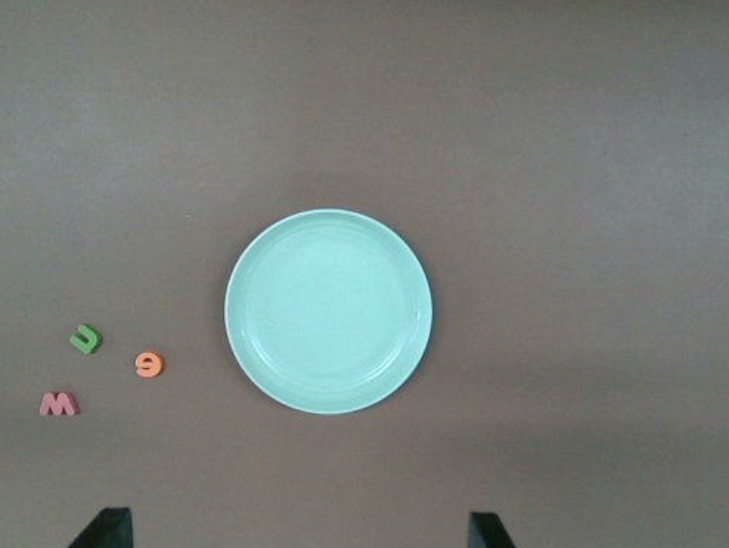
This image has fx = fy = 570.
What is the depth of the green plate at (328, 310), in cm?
54.8
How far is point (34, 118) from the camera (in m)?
0.544
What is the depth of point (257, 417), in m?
0.591
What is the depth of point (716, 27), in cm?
53.4
